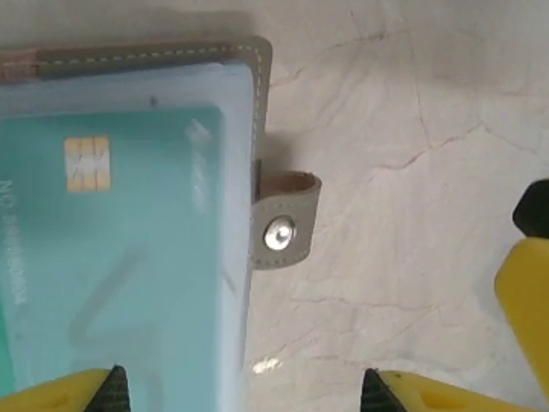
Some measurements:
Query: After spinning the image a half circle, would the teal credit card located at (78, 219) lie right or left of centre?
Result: Right
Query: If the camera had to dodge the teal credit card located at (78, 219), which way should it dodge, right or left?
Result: Right
